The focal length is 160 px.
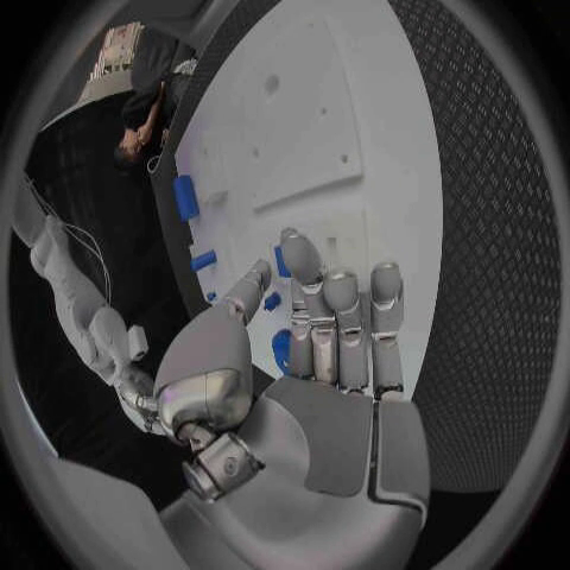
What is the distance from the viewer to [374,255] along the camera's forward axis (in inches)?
4.14

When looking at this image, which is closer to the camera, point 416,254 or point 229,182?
point 416,254

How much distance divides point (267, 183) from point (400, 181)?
0.105 metres

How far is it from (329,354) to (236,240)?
6.21 inches

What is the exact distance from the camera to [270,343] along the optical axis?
0.234 metres

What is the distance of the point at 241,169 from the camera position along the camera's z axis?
0.150m

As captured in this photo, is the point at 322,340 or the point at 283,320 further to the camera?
the point at 283,320

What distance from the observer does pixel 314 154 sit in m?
0.098

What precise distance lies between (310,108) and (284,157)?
0.037m

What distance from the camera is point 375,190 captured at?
0.090m

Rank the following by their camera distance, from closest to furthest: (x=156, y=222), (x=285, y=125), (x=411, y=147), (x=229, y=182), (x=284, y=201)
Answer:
(x=411, y=147) < (x=285, y=125) < (x=284, y=201) < (x=229, y=182) < (x=156, y=222)

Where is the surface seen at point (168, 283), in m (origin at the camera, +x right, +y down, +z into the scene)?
(-0.474, -0.007, 0.535)

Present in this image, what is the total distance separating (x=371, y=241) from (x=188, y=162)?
29.4 cm

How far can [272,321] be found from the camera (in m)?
0.209

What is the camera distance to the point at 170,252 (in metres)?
0.480

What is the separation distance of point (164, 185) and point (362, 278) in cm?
51.7

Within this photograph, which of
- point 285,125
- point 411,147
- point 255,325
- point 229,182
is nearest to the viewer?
point 411,147

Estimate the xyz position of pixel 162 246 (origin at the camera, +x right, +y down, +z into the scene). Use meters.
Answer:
(-0.479, -0.120, 0.498)

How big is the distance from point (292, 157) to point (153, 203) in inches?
24.76

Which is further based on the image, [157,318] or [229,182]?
[157,318]

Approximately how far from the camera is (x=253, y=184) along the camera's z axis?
0.141m

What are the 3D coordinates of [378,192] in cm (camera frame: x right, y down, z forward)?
(6.0, -4.9, 9.0)

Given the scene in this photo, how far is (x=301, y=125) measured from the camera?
95 millimetres
